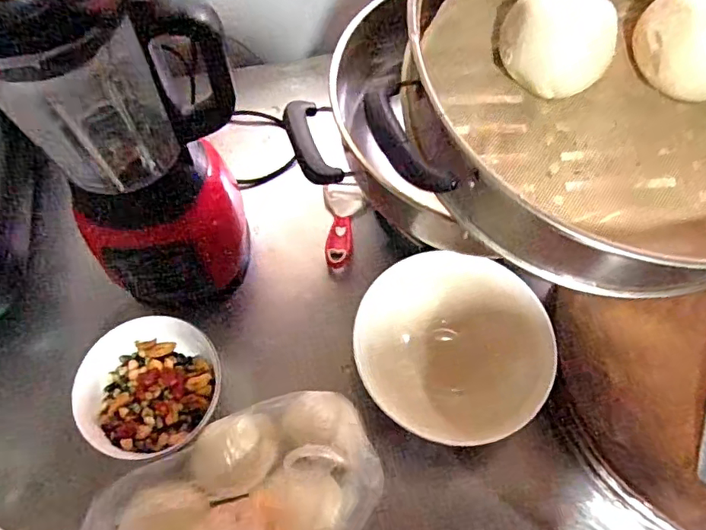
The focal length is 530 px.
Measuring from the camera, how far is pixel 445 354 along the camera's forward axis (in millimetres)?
629

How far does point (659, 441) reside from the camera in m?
0.548

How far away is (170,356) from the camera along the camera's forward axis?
2.036ft

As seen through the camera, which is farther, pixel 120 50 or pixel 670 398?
pixel 670 398

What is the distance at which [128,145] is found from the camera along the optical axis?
447mm

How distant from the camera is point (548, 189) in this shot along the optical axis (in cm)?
41.8

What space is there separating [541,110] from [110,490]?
523mm

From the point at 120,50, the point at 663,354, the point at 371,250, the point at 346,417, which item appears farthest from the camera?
the point at 371,250

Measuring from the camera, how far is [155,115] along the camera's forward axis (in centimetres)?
44.1

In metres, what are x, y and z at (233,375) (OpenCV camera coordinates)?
(-0.163, 0.151, 0.729)

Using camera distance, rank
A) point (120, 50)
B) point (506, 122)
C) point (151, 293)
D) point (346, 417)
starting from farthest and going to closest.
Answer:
1. point (151, 293)
2. point (346, 417)
3. point (506, 122)
4. point (120, 50)

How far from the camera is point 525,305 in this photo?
598 millimetres

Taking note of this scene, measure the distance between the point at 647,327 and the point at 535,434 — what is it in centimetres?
17.7

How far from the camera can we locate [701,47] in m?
0.406

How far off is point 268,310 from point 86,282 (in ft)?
0.956

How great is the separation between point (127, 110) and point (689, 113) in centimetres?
45.6

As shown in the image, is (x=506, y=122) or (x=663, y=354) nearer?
(x=506, y=122)

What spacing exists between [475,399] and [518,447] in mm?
72

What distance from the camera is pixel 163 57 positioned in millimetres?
408

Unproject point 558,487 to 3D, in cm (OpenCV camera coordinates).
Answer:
(23.0, 24.9, 59.3)

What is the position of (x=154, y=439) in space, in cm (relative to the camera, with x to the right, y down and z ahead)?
(-21.2, 18.7, 56.8)

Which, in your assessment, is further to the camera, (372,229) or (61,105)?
(372,229)

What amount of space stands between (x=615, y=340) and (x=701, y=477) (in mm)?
155
